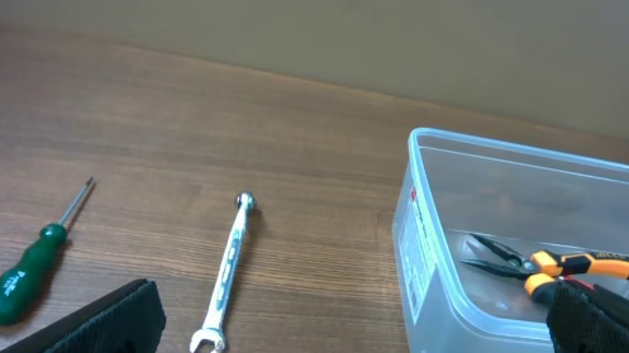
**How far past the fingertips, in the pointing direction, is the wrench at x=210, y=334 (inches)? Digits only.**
4.1

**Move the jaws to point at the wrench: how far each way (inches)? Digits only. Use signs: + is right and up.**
-3.5, -5.3

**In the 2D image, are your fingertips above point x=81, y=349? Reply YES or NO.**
YES

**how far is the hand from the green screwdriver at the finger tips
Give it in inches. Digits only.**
9.9

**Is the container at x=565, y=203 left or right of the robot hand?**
right

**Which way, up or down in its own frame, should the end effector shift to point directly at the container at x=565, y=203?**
down

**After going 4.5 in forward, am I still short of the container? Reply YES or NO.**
YES

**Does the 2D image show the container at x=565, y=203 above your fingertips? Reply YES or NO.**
YES

